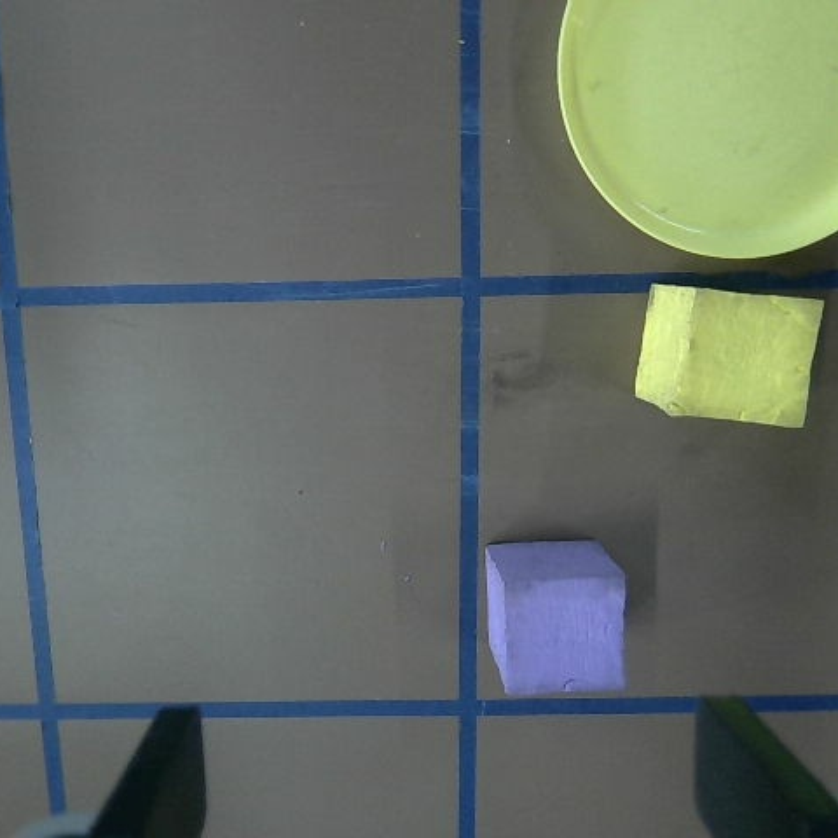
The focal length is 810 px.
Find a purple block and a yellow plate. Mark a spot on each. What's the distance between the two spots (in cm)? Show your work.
Purple block: at (556, 592), depth ~ 38.7 cm
Yellow plate: at (741, 126), depth ~ 40.1 cm
Gap in the image plane ~ 24.8 cm
Depth gap = 40.1 - 38.7 = 1.4 cm
Distance = sqrt(gap in the image plane**2 + depth gap**2) = sqrt(24.8**2 + 1.4**2) = 24.8 cm
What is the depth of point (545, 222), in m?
0.41
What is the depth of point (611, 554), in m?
0.45
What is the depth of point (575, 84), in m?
0.40
